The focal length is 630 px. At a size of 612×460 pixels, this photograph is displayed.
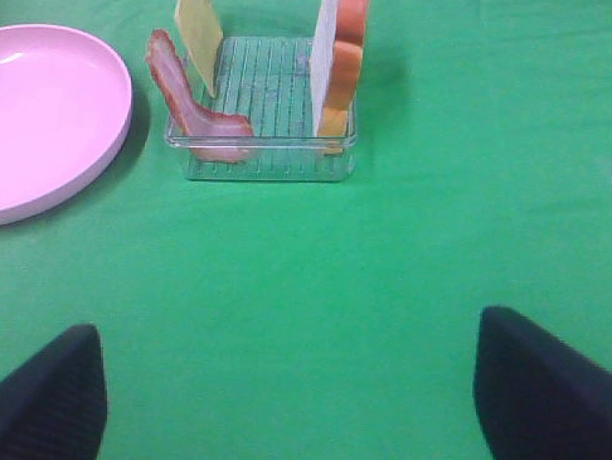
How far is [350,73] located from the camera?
0.414 m

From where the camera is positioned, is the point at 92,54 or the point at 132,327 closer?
the point at 132,327

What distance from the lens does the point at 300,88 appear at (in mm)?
519

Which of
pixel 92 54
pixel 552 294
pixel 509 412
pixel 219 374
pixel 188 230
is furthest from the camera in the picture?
pixel 92 54

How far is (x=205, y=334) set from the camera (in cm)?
38.7

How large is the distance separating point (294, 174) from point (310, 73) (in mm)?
109

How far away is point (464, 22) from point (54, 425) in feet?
1.807

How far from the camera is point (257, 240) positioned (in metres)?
0.428

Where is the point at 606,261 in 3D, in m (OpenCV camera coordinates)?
(0.191, 0.020, 0.415)

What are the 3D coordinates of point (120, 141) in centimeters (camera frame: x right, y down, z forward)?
(-13.8, -6.5, 45.9)

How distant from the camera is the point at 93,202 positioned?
0.450m

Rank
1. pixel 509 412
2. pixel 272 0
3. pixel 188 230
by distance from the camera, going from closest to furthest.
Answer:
pixel 509 412
pixel 188 230
pixel 272 0

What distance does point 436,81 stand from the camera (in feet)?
1.712

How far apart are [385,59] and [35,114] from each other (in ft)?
0.965

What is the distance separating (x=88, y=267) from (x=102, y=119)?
0.138 metres

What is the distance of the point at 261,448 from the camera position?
34.7 centimetres

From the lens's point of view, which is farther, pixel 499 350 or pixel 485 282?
pixel 485 282

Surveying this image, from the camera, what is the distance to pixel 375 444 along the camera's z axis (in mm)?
348

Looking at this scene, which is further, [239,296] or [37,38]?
[37,38]

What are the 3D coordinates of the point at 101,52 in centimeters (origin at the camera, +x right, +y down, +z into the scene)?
(-16.9, -14.6, 50.7)

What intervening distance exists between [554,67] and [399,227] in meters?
0.218

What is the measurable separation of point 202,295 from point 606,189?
0.288 meters

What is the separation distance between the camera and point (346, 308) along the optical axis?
1.301 ft
